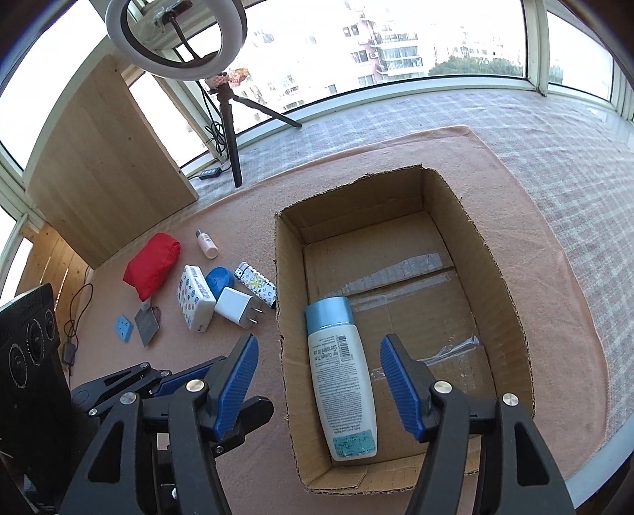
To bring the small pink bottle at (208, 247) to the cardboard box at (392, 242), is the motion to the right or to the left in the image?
Right.
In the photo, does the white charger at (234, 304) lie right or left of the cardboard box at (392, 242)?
Left.
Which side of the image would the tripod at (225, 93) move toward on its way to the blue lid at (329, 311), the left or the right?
Right.
